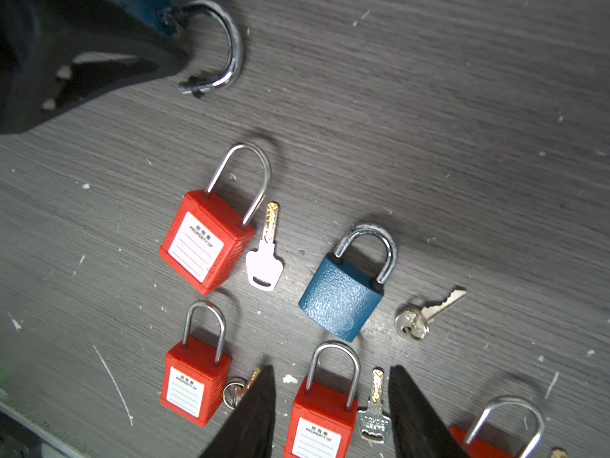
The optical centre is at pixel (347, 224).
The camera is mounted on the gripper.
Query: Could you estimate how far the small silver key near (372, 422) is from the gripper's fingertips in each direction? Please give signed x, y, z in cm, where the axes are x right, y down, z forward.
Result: (2.5, 6.7, 7.3)
